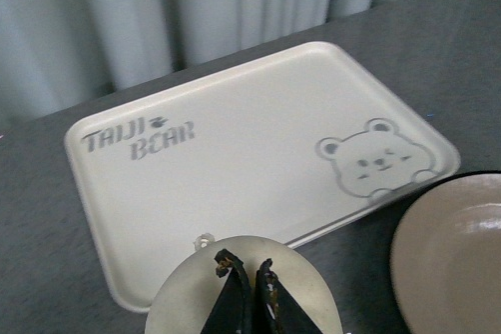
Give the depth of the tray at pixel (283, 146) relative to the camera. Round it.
18 in
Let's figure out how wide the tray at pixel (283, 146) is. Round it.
15 in
